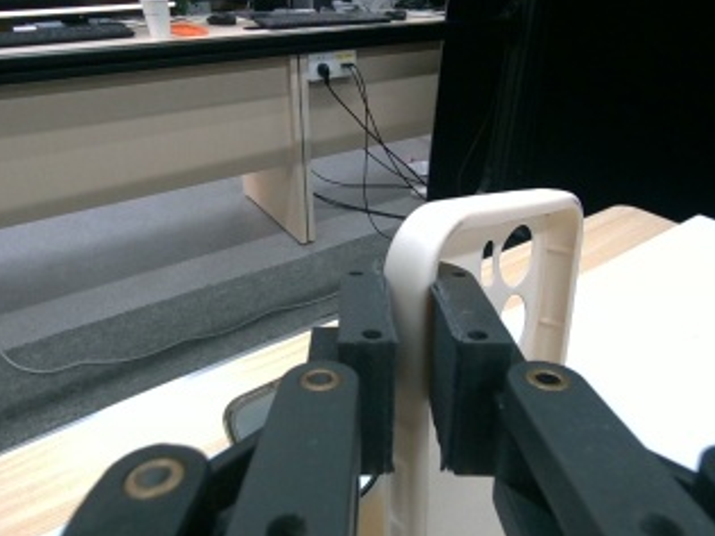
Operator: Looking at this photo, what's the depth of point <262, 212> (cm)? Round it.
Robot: 209cm
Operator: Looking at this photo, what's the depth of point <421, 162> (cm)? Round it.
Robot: 210cm
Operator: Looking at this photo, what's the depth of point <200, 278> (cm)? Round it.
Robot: 169cm
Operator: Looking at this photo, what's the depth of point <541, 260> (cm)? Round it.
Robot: 18cm
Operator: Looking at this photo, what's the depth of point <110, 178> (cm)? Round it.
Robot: 140cm
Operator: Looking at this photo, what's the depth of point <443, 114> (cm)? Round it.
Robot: 148cm
